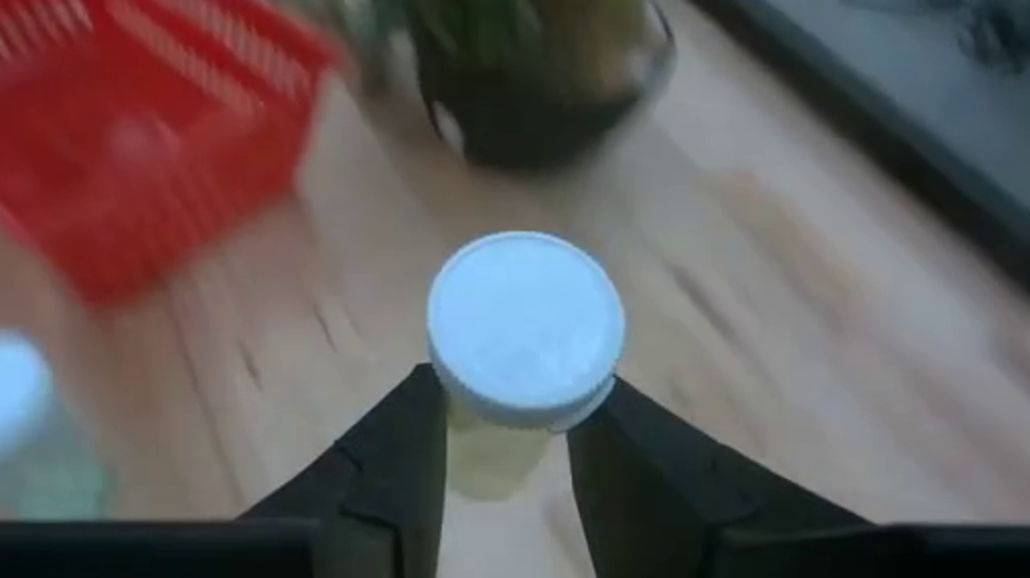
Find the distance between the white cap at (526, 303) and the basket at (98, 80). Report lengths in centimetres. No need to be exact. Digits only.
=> 25
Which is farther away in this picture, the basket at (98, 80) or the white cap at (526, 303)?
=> basket
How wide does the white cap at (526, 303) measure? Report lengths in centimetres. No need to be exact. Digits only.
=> 3
